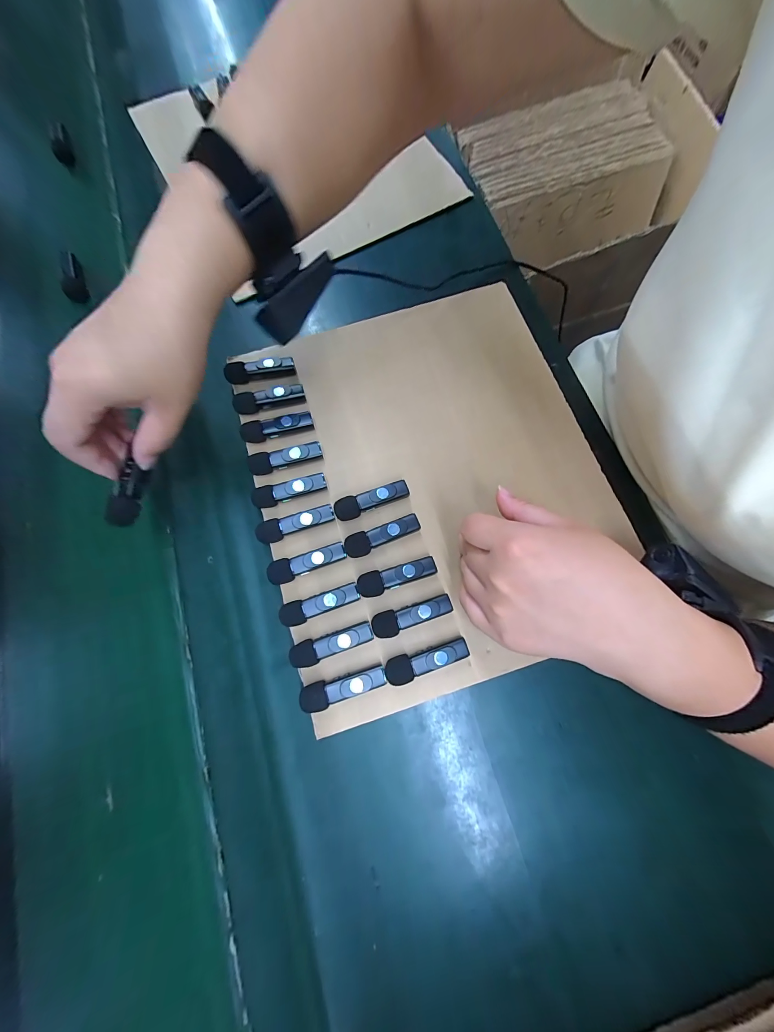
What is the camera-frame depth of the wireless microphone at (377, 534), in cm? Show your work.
Opposite edges: (344, 550), (418, 521)
Real size across the line of sight ≈ 6.7 cm
Apparent size = √((418 − 344)² + (550 − 521)²) = 79 px
Focal length ≈ 340 px
Distance from the camera = focal length × real size ÷ apparent size = 340 × 6.7 ÷ 79 = 28.8 cm
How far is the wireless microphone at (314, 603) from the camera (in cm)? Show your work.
Opposite edges: (279, 619), (359, 594)
Real size across the line of sight ≈ 6.7 cm
Apparent size = √((359 − 279)² + (619 − 594)²) = 84 px
Distance from the camera = focal length × real size ÷ apparent size = 340 × 6.7 ÷ 84 = 27.1 cm
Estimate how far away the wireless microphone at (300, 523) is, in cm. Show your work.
Opposite edges: (256, 536), (334, 515)
Real size across the line of sight ≈ 6.9 cm
Apparent size = √((334 − 256)² + (536 − 515)²) = 81 px
Distance from the camera = focal length × real size ÷ apparent size = 340 × 6.9 ÷ 81 = 29.0 cm
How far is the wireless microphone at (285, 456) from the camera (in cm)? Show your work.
Opposite edges: (248, 467), (322, 451)
Real size across the line of sight ≈ 6.7 cm
Apparent size = √((322 − 248)² + (467 − 451)²) = 76 px
Distance from the camera = focal length × real size ÷ apparent size = 340 × 6.7 ÷ 76 = 30.0 cm
